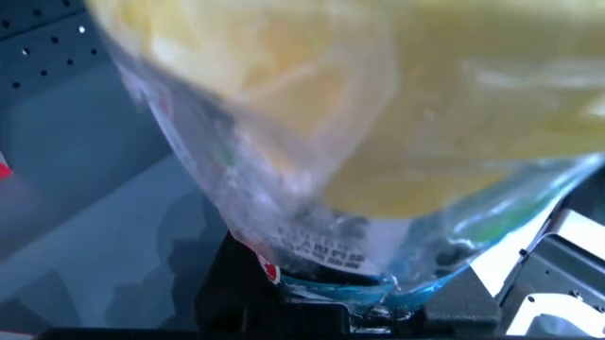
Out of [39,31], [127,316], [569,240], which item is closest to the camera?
[127,316]

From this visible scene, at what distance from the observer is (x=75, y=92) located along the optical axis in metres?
0.29

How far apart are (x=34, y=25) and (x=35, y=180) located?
13.9cm

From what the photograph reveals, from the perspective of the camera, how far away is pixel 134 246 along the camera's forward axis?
218mm

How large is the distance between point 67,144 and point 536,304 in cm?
49.4

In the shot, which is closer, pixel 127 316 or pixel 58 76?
pixel 127 316

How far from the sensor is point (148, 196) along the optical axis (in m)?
0.24

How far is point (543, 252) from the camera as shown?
1.255ft

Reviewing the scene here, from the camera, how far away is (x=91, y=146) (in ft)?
0.85

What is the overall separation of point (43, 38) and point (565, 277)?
608 mm

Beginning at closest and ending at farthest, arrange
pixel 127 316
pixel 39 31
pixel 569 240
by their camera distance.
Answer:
pixel 127 316
pixel 39 31
pixel 569 240

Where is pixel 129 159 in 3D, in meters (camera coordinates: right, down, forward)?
(-0.144, -0.012, 0.257)

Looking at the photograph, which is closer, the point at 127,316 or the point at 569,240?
the point at 127,316

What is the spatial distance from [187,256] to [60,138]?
158 mm

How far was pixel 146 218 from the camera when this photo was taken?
0.753ft

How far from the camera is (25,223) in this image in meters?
0.22

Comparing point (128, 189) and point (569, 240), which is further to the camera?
point (569, 240)

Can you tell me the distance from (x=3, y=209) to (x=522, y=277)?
512 mm

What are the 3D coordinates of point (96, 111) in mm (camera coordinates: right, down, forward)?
(-188, -57, 280)

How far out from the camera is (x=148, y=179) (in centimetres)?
24.8

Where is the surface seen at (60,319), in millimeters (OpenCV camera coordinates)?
(-151, 91, 190)

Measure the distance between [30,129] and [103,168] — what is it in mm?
80

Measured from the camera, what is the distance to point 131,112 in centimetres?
28.5
